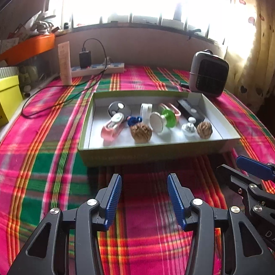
- the spot at pixel x=92, y=86 camera distance: 341 millimeters.
- range the plaid cloth at pixel x=38, y=169 to the shallow box at pixel x=159, y=151: 175 millimeters.
- depth difference (the spot at pixel x=156, y=60 farther than the shallow box at pixel x=159, y=151): 409 millimeters.
- the spot at pixel x=242, y=113 to the spot at pixel x=132, y=221 straight line: 420 millimeters.
- the plaid cloth at pixel x=38, y=169 depth from viewpoint: 148 millimeters.
- how much farther the spot at pixel x=223, y=81 is than the spot at pixel x=113, y=133: 109 millimeters.
